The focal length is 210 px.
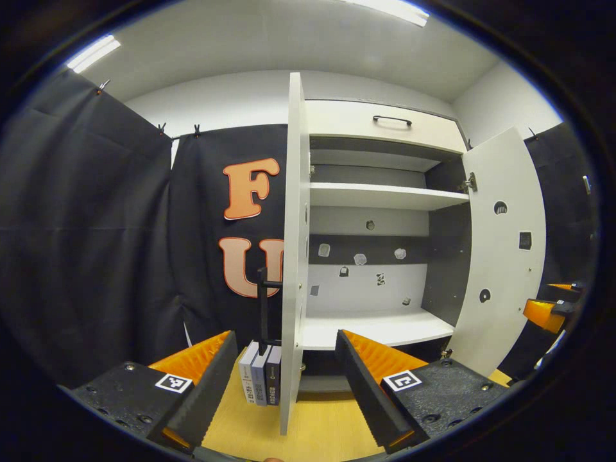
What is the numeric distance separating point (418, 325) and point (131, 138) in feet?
4.602

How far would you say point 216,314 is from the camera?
2.458 ft

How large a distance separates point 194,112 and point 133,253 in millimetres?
883

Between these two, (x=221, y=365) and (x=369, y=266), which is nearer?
(x=221, y=365)

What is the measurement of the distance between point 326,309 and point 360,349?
62.9 centimetres

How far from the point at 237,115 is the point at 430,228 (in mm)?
1010

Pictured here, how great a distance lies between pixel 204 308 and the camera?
0.748 meters

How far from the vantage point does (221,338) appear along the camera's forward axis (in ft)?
0.369

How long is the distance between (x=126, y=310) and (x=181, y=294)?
11.51 inches

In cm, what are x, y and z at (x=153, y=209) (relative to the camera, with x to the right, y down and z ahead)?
(-70.4, -11.7, 74.5)

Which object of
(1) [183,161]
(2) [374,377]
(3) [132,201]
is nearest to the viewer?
(2) [374,377]

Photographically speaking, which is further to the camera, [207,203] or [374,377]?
[207,203]

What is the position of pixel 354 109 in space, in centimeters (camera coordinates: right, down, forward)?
(10.6, -29.1, 35.7)

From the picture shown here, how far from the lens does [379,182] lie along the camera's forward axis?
2.143ft

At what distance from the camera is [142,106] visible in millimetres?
723

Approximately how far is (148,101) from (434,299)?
1.809 metres

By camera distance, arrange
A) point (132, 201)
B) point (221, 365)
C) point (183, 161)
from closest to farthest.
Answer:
point (221, 365)
point (132, 201)
point (183, 161)

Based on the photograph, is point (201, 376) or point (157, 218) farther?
point (157, 218)

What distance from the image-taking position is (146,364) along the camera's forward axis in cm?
54.0

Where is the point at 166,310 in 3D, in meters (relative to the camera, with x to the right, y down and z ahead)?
(-0.649, 0.428, 0.722)

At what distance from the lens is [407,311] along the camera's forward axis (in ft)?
1.954

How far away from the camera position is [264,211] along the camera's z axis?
78.8 cm

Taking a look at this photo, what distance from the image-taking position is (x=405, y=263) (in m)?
0.698
